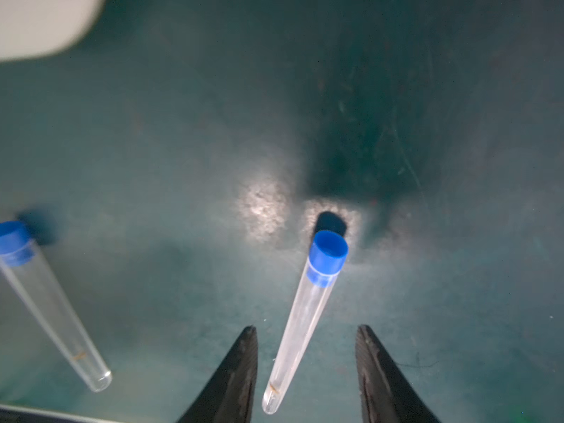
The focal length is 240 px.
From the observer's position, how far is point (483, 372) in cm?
13.3

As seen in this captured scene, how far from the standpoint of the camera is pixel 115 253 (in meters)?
0.148

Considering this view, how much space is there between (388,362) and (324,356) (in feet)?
0.319

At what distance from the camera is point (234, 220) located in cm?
11.7

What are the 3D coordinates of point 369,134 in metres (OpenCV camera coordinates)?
(0.032, -0.026, 0.084)

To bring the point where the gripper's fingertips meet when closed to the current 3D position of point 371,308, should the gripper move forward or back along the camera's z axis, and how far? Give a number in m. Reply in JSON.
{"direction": "forward", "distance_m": 0.031}

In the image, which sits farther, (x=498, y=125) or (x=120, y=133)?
(x=120, y=133)

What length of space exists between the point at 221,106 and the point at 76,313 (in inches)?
7.65

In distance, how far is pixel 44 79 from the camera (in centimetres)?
10.3

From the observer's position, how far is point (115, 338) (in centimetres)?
20.0

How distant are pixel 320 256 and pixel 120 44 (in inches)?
4.16

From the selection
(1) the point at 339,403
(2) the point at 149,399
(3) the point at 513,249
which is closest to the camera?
(3) the point at 513,249

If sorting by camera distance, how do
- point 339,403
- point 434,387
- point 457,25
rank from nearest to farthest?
point 457,25 < point 434,387 < point 339,403

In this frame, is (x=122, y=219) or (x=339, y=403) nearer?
(x=122, y=219)

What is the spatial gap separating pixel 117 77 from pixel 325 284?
4.69 inches

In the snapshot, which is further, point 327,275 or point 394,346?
point 394,346

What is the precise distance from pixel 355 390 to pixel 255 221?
0.469 ft

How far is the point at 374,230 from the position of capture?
102 millimetres

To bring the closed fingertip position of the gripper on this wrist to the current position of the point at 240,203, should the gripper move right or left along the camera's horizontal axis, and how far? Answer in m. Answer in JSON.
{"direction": "left", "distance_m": 0.028}

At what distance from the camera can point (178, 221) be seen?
4.93 inches

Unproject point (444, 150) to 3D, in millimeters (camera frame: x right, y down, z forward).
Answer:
(59, -21, 80)

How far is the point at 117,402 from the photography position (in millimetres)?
269

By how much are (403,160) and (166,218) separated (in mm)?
113

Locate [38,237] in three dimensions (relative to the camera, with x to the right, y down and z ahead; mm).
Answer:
(-143, 14, 155)

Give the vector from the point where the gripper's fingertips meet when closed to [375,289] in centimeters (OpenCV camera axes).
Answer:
(3.9, -1.1, 2.3)

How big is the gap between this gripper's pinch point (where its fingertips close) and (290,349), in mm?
66

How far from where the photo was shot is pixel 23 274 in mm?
164
